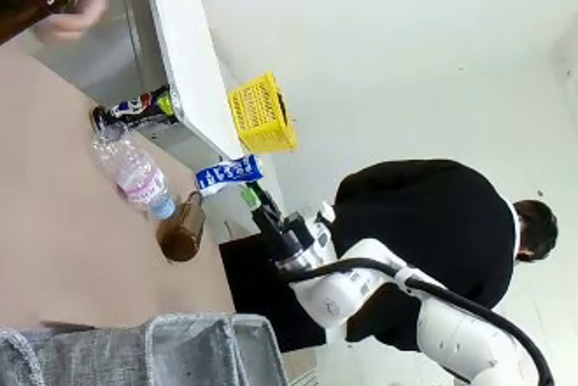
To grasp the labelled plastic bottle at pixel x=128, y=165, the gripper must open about 2.3 in.
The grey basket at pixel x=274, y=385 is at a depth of 42.0 in.
